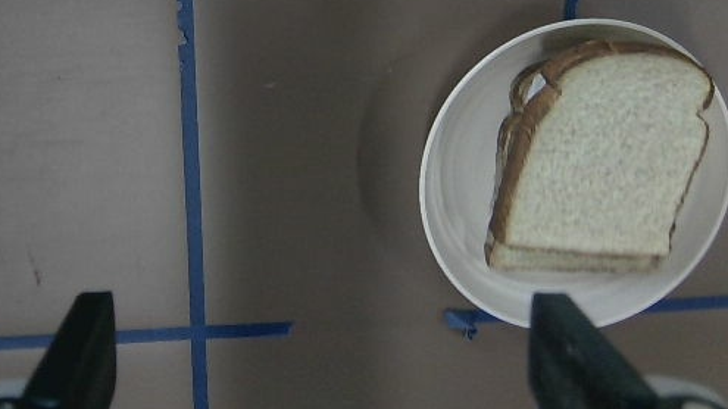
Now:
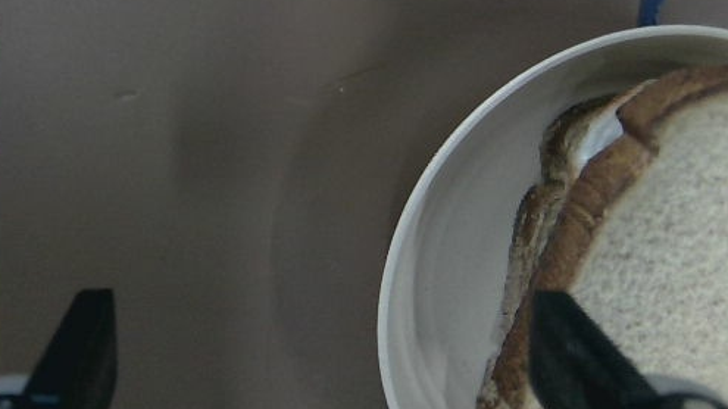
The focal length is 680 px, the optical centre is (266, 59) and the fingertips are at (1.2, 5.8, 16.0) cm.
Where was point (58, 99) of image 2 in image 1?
[233, 88]
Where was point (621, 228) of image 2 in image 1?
[547, 136]
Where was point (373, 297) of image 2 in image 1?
[417, 189]
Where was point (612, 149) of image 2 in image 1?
[540, 92]
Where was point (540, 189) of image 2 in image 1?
[509, 118]
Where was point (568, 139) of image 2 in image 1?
[521, 88]
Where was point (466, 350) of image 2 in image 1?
[475, 216]
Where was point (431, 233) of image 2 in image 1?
[448, 148]
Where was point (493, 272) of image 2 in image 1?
[487, 169]
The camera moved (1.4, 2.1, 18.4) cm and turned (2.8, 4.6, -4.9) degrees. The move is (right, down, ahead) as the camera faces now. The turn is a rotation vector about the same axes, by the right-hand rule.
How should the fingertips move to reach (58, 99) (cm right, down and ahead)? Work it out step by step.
Match in image 1: (233, 88)
Lens distortion: small
Corrected for the turn = (233, 88) rotated by (-2.8, -4.6, 4.9) degrees = (174, 116)
Shift in x = 174 - 58 = 116 px
Pixels from centre = 174 - 266 = -92 px
Depth = (focal length · move right - pixels from centre · move ahead) / shift = (680 · 1.4 - (-92) · 18.4) / 116 = (952 - (-1692.8)) / 116 = 2644.8 / 116 = 22.8 cm
Right of the camera = (x - centre x) · depth / focal length = (58 - 266) · 22.8 / 680 = -7.0 cm
Down from the camera = (y - centre y) · depth / focal length = (99 - 59) · 22.8 / 680 = 1.3 cm
Offset = (right, down, depth) - fingertips = (-7.0, 1.3, 22.8) - (1.2, 5.8, 16.0) = (-8.2, -4.5, 6.8) cm
Is that point where the fingertips would close? no
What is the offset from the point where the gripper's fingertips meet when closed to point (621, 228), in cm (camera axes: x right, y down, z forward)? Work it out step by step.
Match in image 1: (547, 136)
Lens distortion: small
Corrected for the turn = (547, 136) rotated by (-2.8, -4.6, 4.9) degrees = (478, 188)
Shift in x = 478 - 621 = -143 px
Pixels from centre = 478 - 266 = 212 px
Depth = (focal length · move right - pixels from centre · move ahead) / shift = (680 · 1.4 - 212 · 18.4) / (-143) = (952 - 3900.8) / (-143) = -2948.8 / (-143) = 20.6 cm
Right of the camera = (x - centre x) · depth / focal length = (621 - 266) · 20.6 / 680 = 10.8 cm
Down from the camera = (y - centre y) · depth / focal length = (228 - 59) · 20.6 / 680 = 5.1 cm
Offset = (right, down, depth) - fingertips = (10.8, 5.1, 20.6) - (1.2, 5.8, 16.0) = (9.6, -0.7, 4.6) cm
Is that point where the fingertips would close? no
